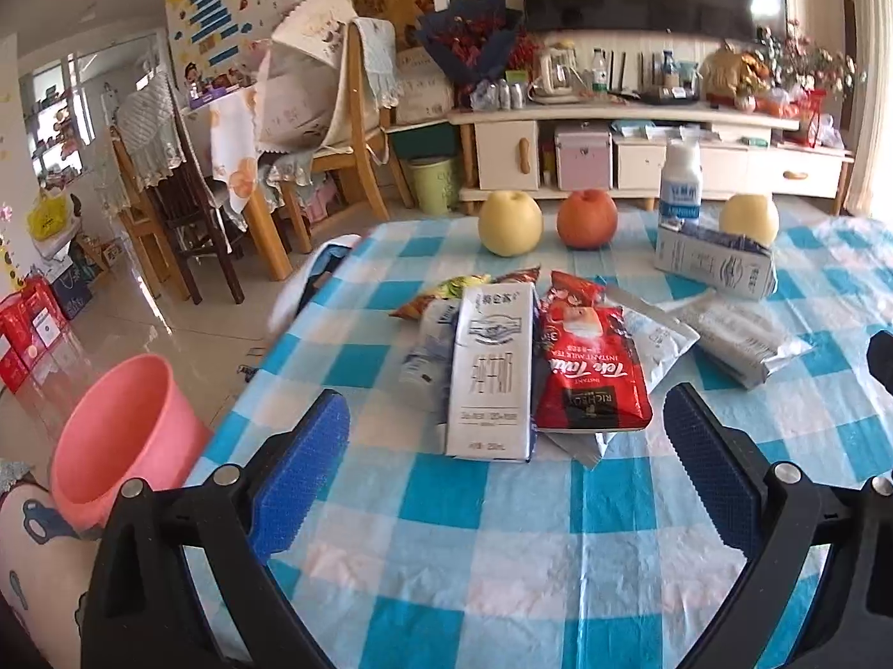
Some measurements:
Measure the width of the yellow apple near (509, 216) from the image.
3.0 inches

